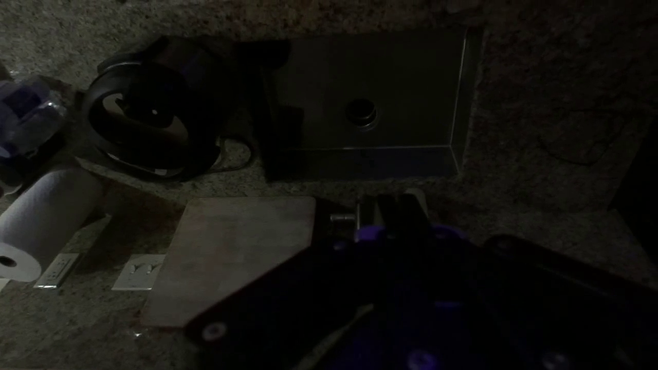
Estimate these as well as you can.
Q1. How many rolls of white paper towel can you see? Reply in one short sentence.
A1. There is one roll of white paper towel.

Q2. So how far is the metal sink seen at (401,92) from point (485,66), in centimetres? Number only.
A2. 25.3

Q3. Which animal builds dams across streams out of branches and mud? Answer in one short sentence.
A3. Beavers build dams out of branches and mud.

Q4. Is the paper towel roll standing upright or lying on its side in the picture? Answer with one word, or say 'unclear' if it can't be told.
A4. Unclear

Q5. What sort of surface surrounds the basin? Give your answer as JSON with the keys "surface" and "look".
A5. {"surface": "countertop", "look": "speckled stone"}

